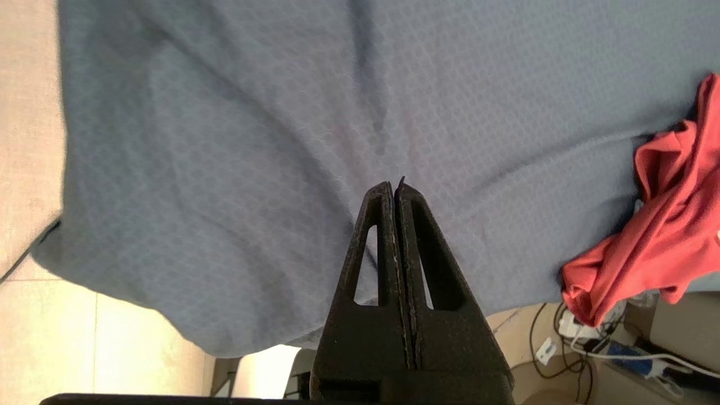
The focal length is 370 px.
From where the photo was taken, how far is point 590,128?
29.9 cm

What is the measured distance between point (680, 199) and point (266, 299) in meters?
0.367

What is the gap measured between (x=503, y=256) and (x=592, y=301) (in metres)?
0.125

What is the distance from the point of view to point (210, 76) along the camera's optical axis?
179 mm

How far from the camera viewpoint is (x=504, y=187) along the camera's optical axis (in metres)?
0.271

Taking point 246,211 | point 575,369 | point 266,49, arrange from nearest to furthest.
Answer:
point 266,49, point 246,211, point 575,369

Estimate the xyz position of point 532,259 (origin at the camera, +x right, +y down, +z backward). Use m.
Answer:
(0.153, 0.047, -0.324)

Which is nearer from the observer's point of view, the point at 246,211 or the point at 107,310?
the point at 246,211

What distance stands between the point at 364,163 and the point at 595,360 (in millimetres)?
1475

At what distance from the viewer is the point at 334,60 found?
19.3 cm

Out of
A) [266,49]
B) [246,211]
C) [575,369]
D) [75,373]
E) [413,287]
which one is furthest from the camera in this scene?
[575,369]

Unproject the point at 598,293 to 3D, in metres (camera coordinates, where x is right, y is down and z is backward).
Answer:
(0.225, 0.082, -0.342)

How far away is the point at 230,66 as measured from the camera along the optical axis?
6.60 inches

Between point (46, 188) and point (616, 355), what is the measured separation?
1644 mm

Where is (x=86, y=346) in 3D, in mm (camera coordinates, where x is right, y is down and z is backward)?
(-504, 257, -670)

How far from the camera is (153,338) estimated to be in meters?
0.720

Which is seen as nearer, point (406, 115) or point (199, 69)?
point (199, 69)

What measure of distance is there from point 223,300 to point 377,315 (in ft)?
0.570

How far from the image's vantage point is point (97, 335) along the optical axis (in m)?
0.674

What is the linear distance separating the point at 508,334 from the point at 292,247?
3.544ft

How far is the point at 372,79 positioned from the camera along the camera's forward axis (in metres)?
0.201

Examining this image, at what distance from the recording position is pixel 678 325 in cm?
117.9

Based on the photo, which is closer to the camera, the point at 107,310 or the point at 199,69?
the point at 199,69
